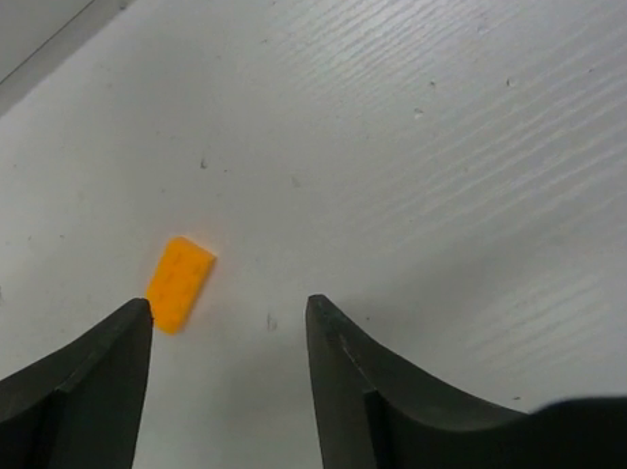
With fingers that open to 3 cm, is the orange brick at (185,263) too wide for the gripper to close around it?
No.

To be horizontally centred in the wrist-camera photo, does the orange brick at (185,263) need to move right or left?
right

